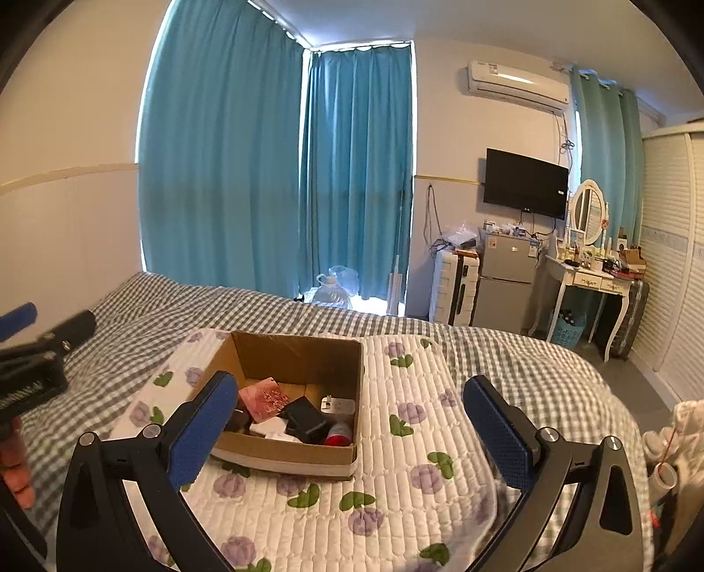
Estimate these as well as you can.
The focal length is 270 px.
**At which pixel can you see a bed, and how far away, in millimeters? It may not be in the frame, in which case answer "N/A".**
(309, 309), 666 millimetres

**At which pixel can you see a cardboard box, and how far away, in millimeters? It may not be in the frame, in which case answer "N/A".**
(291, 452), 252 millimetres

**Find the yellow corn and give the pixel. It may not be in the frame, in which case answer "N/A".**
N/A

